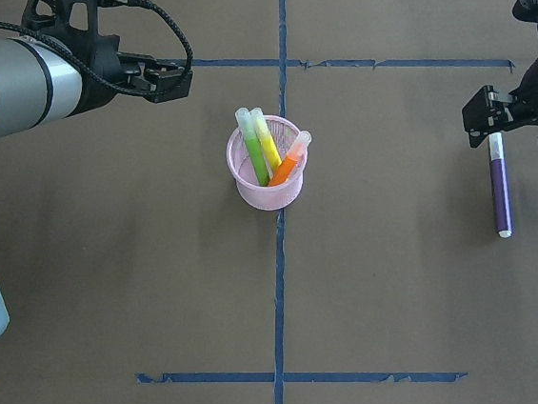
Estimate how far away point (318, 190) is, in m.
0.832
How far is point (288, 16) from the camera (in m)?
0.924
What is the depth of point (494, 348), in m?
0.769
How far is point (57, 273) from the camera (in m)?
0.794
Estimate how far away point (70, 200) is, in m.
0.825
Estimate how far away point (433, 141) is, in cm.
85.8
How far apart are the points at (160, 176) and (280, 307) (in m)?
0.223
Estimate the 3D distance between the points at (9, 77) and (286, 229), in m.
0.413
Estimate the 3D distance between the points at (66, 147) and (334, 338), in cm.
41.5
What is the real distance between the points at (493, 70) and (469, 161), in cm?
13.6
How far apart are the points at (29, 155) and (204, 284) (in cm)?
28.4
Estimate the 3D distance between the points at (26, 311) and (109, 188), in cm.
17.2
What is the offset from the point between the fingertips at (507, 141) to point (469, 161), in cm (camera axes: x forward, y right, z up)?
6.2, -2.8, -2.6
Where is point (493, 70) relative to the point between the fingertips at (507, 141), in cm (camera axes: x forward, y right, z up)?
10.5, 1.5, 9.6
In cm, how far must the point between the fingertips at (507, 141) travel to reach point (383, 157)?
15.4
